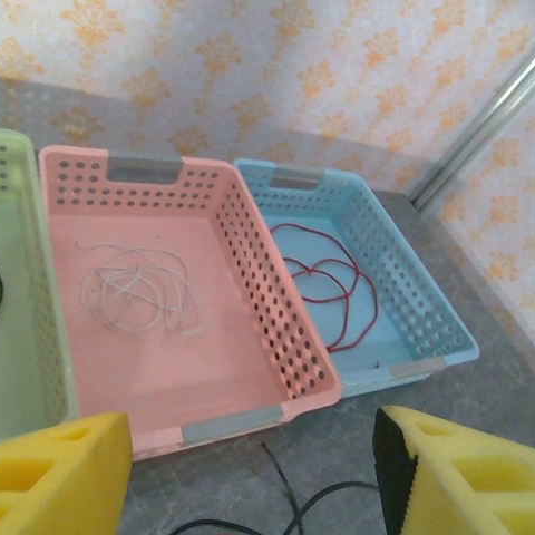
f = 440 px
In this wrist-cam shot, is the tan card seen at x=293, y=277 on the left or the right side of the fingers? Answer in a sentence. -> I can't find the tan card in this picture.
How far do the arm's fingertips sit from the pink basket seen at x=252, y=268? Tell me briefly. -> roughly 0.379m
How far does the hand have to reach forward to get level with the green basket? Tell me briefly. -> About 0.188m.
